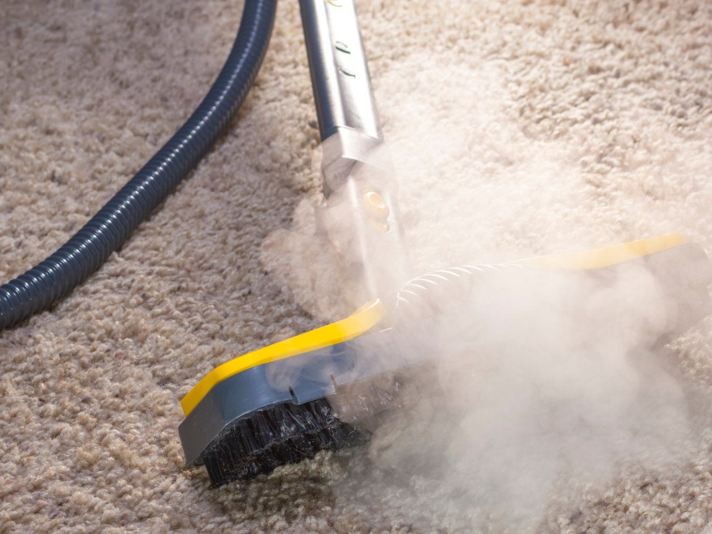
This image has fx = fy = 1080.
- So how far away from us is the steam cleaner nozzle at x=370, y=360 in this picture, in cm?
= 55.5
